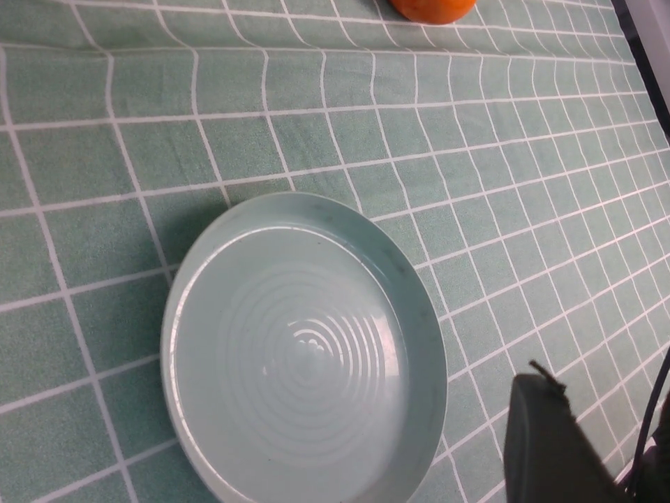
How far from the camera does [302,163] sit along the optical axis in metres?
0.415

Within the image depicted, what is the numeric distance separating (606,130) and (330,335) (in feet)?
1.855

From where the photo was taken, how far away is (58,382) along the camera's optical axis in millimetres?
278

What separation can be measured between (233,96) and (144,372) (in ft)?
0.573

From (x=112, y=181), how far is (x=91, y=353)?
0.087 metres

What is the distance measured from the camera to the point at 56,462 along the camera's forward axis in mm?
268

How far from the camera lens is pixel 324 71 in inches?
17.30

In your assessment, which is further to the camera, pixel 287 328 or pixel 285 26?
pixel 285 26

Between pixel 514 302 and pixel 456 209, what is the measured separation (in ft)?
0.314

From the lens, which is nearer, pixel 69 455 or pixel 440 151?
pixel 69 455

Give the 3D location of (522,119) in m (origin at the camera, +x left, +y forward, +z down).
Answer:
(-0.192, 0.639, -0.135)

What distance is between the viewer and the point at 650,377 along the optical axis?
663mm

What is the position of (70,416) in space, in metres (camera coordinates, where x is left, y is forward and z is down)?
(0.113, 0.276, 0.071)

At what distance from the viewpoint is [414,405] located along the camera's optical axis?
15.42 inches

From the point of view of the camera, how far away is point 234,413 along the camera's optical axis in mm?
316

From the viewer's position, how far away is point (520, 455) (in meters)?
0.095

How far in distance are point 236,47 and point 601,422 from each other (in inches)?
17.78

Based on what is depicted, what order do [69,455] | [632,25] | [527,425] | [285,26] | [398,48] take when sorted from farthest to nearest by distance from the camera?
1. [632,25]
2. [398,48]
3. [285,26]
4. [69,455]
5. [527,425]

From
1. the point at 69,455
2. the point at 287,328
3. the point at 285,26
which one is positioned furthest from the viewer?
the point at 285,26

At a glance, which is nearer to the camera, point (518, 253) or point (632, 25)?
point (518, 253)

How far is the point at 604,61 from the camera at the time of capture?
2.770 ft

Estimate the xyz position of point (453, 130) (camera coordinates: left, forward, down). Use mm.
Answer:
(-103, 547, -106)

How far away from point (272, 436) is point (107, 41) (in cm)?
22.2
